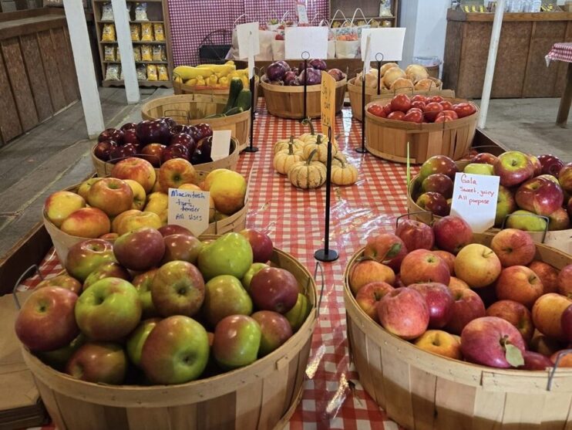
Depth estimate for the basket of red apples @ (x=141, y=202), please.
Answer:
about 152.7 cm
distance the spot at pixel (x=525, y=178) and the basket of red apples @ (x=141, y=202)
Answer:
about 80.8 cm
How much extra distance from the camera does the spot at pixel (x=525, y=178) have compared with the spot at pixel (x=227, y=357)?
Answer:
about 43.2 cm
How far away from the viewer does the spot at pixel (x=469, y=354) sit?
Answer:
about 106.3 cm
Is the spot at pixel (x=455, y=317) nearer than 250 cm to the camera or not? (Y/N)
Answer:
Y
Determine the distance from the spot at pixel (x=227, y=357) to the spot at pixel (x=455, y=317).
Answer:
about 38.2 cm
